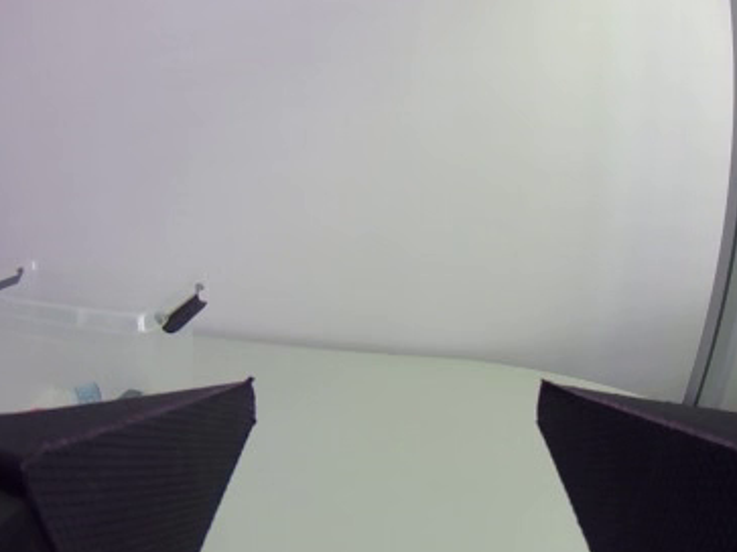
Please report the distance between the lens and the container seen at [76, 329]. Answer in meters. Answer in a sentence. Its depth is about 0.348 m.
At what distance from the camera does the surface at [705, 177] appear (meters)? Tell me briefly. 0.739 m.
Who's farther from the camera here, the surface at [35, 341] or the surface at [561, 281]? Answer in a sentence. The surface at [561, 281] is further.
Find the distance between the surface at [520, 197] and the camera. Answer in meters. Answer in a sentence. It's roughly 0.764 m from the lens.
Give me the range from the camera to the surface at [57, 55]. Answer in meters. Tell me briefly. Roughly 0.714 m.
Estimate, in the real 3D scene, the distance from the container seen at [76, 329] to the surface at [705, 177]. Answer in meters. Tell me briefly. 1.046 m
